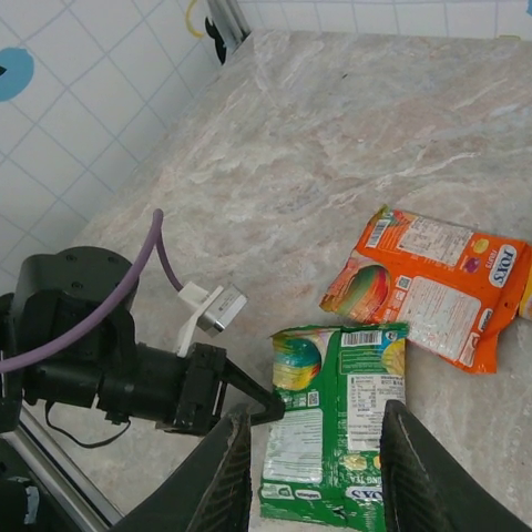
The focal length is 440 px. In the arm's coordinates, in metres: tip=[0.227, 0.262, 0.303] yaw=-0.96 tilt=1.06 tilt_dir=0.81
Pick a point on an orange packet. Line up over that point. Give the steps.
Orange packet: at (442, 277)
Spot straight below the gripper: (446, 510)
Offset right in the picture ≈ 0.028 m
Offset up in the picture ≈ 0.183 m
Picture right, in the arm's axes = (cos(yaw), sin(yaw)) = (cos(-0.96), sin(-0.96)) = (0.574, -0.819)
Picture up, in the arm's axes = (-sin(yaw), cos(yaw)) = (0.819, 0.574)
Move = offset right × picture right + offset up × picture up = 0.028 × (0.574, -0.819) + 0.183 × (0.819, 0.574) = (0.166, 0.082) m
Target = tip + move = (0.227, 0.262) + (0.166, 0.082) = (0.393, 0.344) m
Length of the move = √(0.166² + 0.082²) = 0.185 m
Lined up before the move (within 0.02 m)? 0.185 ≥ 0.02, so no
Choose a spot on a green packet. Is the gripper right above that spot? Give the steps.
Green packet: at (337, 374)
Spot straight below the gripper: (446, 510)
Offset right in the picture ≈ -0.072 m
Offset up in the picture ≈ 0.104 m
Picture right, in the arm's axes = (cos(yaw), sin(yaw)) = (cos(-0.96), sin(-0.96)) = (0.574, -0.819)
Picture up, in the arm's axes = (-sin(yaw), cos(yaw)) = (0.819, 0.574)
Move = offset right × picture right + offset up × picture up = -0.072 × (0.574, -0.819) + 0.104 × (0.819, 0.574) = (0.044, 0.119) m
Target = tip + move = (0.227, 0.262) + (0.044, 0.119) = (0.271, 0.381) m
Length of the move = √(0.044² + 0.119²) = 0.127 m
Lined up (within 0.02 m)? 0.127 ≥ 0.02, so no
